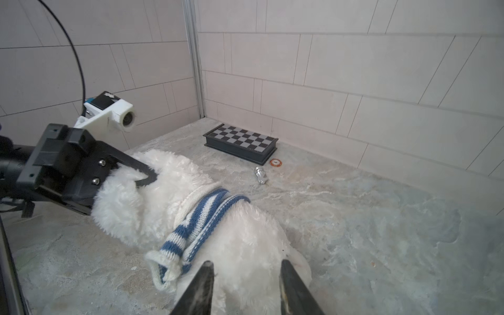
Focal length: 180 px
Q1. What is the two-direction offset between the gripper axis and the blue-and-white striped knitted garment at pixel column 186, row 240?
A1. 5.1 centimeters left, then 4.2 centimeters down

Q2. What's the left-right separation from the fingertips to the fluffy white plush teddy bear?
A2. 0.6 centimeters right

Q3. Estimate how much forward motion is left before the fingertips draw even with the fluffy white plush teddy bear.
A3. approximately 5.4 centimeters

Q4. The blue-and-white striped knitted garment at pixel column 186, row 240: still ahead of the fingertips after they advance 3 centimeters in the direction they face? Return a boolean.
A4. true

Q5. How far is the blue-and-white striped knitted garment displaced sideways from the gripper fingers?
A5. 5.1 centimeters left

